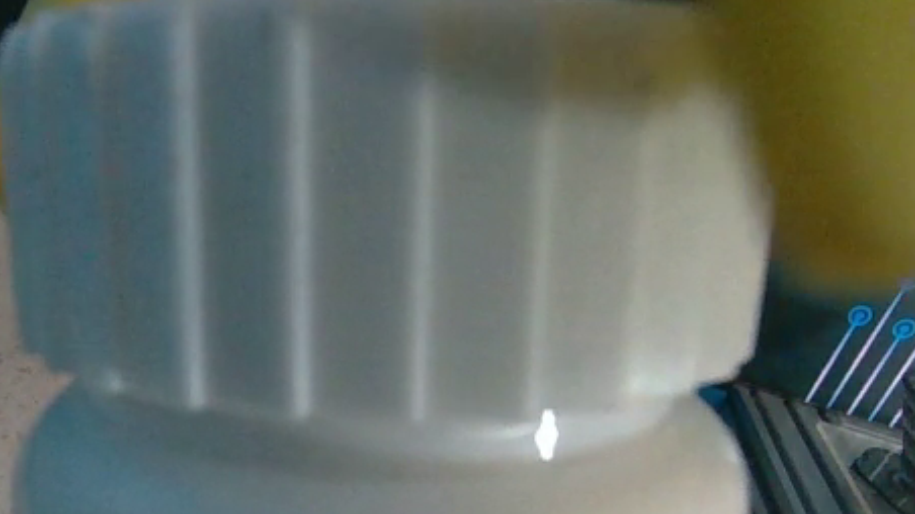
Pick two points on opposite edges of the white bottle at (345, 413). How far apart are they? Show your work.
Real size ≈ 4.7 cm
Endpoints: (47, 413), (709, 413)
Apparent size = 709 - 47 = 662 px
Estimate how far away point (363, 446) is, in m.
0.046
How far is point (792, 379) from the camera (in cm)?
65.2
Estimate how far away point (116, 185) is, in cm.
4.6
